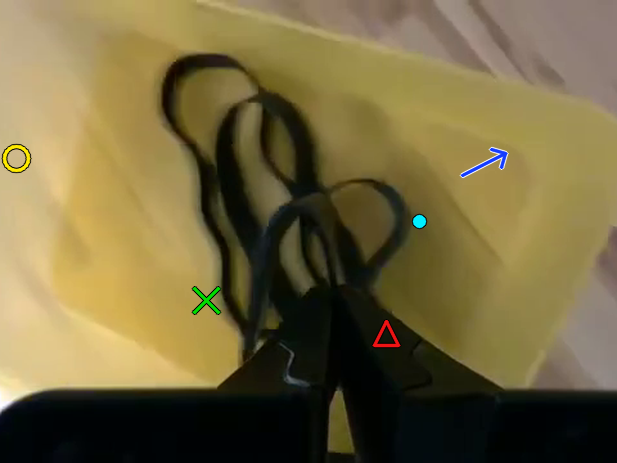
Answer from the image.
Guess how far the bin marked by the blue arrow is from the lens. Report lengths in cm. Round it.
approx. 18 cm
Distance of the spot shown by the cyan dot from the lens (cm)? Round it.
approx. 19 cm
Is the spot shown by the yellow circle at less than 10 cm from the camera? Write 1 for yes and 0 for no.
0
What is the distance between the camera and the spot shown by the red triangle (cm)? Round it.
approx. 8 cm
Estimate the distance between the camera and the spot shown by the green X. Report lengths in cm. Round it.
approx. 22 cm
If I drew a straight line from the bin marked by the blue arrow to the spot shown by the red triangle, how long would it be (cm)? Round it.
approx. 14 cm
